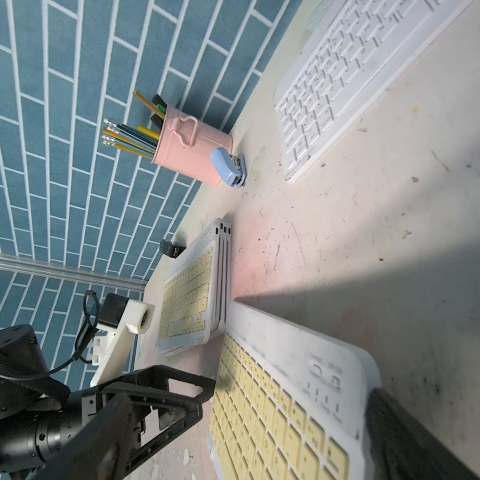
What's the distance from the claw tips to the blue stapler?
=> ~32.9 centimetres
